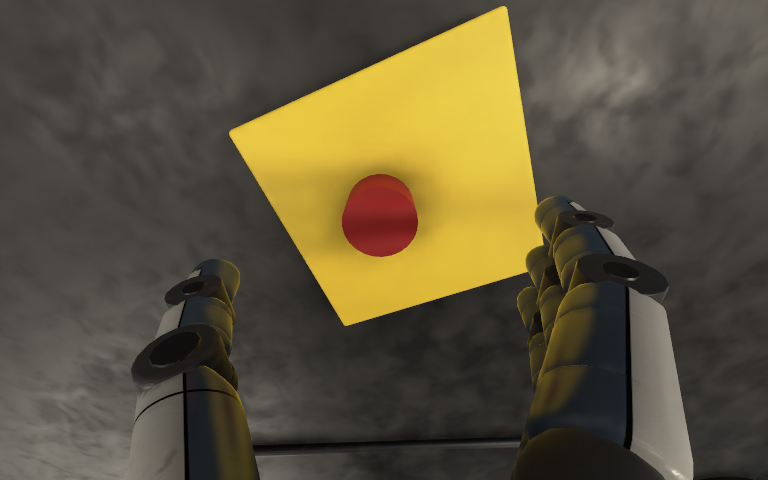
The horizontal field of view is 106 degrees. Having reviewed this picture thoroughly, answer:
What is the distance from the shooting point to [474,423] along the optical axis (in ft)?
1.20

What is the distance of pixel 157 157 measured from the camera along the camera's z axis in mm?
214

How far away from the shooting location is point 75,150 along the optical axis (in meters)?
0.21

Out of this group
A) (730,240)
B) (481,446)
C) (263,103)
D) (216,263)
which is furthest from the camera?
(481,446)

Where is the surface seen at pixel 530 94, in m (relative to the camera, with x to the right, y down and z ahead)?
(0.098, -0.098, 0.194)

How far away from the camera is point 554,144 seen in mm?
209

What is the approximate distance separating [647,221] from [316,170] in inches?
10.51

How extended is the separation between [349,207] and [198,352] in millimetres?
113

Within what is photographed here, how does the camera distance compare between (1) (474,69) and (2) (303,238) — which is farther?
(2) (303,238)

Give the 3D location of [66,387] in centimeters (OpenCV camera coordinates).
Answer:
(-36.7, 17.0, 33.4)

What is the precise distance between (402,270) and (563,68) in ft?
0.58

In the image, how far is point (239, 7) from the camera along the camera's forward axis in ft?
0.57

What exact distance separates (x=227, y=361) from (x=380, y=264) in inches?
5.87

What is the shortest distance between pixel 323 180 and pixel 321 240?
0.05 metres

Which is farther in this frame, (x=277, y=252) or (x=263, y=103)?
(x=277, y=252)

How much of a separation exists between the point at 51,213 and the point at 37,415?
1.029 feet

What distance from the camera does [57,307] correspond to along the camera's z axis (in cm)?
28.0

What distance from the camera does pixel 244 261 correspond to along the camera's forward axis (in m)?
0.26

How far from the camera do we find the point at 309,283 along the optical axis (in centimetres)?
26.6

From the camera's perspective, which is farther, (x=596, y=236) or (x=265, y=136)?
(x=265, y=136)

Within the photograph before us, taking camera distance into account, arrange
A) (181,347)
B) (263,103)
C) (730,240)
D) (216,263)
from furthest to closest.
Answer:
(730,240) > (263,103) > (216,263) > (181,347)

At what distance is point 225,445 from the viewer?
61 mm

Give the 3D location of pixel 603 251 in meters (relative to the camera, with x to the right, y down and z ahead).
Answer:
(0.058, 0.003, 0.077)
